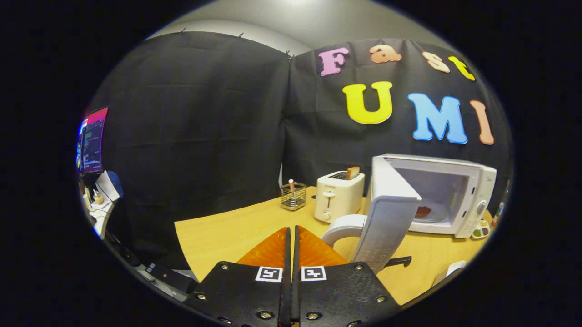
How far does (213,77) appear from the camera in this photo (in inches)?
24.83

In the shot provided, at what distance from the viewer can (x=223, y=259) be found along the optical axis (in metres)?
0.276

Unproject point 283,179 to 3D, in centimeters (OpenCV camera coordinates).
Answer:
(-9.8, 8.8, 115.8)

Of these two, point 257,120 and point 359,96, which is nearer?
point 359,96

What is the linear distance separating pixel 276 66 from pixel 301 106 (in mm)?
465

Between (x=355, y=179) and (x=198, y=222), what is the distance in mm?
613

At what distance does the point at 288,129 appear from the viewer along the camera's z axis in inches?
41.93

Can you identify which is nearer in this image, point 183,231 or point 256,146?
point 183,231

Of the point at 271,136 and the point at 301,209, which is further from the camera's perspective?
the point at 271,136

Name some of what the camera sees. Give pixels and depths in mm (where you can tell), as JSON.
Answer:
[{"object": "white microwave", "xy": [447, 192]}, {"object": "door", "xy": [391, 214]}, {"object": "cream toaster", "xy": [338, 195], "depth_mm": 412}, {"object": "pale wooden counter", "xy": [227, 231], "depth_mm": 411}, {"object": "small wire basket", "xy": [293, 195]}, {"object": "lit screen", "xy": [92, 140]}]

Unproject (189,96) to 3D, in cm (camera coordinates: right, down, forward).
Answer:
(-59.4, -46.8, 57.4)

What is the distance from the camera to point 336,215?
1.386 ft

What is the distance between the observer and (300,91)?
0.984 m

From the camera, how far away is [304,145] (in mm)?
1015

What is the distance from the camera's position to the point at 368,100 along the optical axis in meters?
0.713

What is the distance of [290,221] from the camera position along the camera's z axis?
1.589ft

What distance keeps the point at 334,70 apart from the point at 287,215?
3.564 ft

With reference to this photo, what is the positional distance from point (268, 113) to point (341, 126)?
49.9 centimetres
